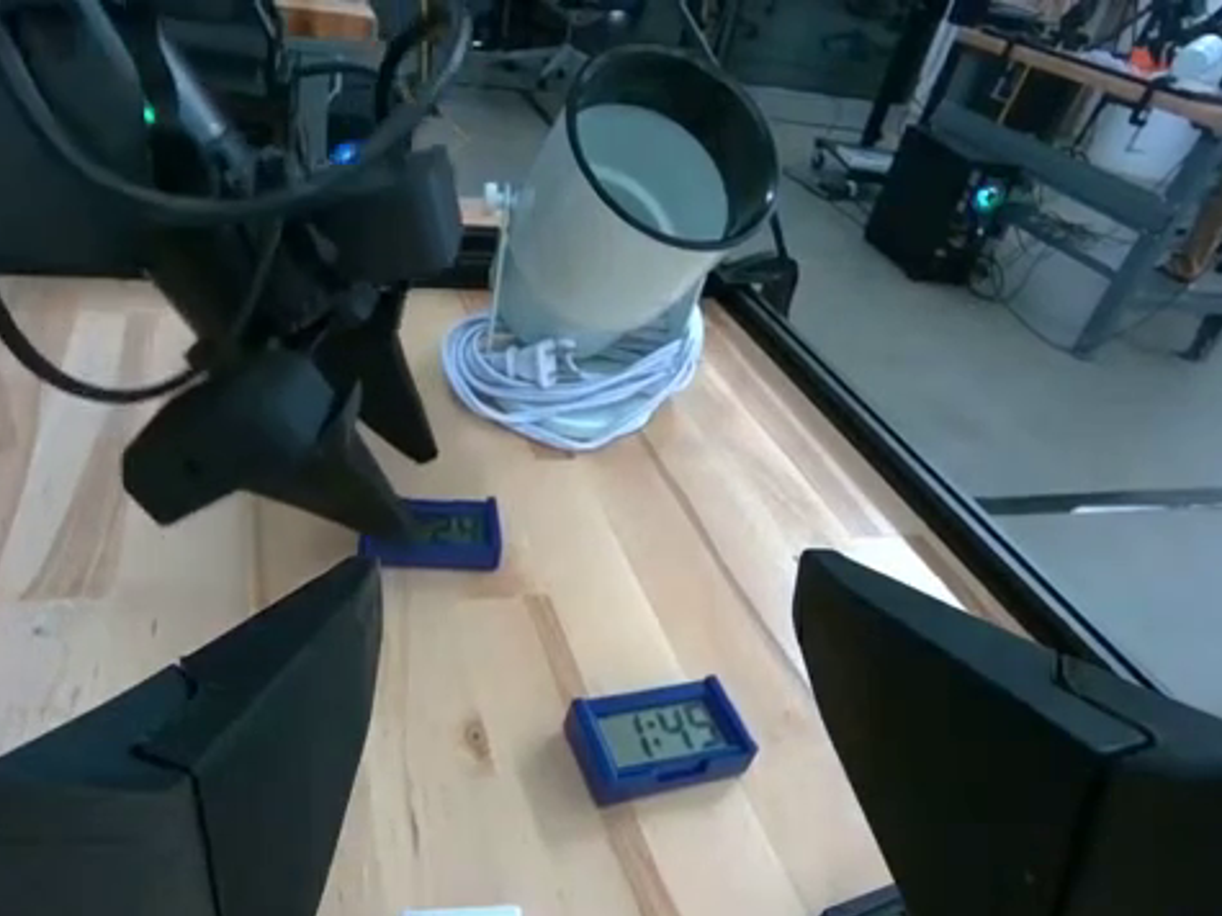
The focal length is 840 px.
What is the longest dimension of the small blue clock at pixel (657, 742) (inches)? Around 2.5 in, longest side.
